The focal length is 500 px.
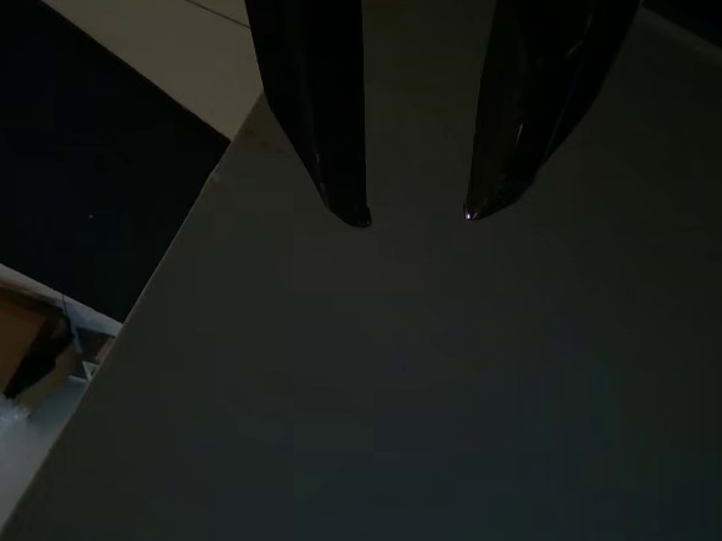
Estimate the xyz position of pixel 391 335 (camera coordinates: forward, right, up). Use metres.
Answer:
(0.234, 0.014, -0.030)

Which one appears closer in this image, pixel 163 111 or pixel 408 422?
pixel 408 422

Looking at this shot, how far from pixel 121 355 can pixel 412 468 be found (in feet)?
0.40

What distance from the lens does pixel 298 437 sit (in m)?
0.19

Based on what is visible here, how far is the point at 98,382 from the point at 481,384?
0.529ft

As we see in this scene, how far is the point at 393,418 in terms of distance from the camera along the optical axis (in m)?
0.21

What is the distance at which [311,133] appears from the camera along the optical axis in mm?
80

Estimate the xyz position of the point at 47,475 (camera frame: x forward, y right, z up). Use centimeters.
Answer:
(16.5, -10.3, -6.8)

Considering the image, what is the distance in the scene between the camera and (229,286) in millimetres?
220

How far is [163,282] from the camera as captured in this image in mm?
212

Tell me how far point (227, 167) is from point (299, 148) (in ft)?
0.58

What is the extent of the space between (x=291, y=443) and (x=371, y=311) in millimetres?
72

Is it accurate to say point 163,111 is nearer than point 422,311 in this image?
No

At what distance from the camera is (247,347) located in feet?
0.68

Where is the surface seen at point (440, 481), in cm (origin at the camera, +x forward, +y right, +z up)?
(20.3, 3.3, -8.7)

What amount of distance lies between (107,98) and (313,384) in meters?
0.97

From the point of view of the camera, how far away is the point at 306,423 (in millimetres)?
198

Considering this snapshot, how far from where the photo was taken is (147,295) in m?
0.21

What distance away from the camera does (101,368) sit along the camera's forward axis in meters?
0.19

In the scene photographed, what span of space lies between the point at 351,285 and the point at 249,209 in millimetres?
61
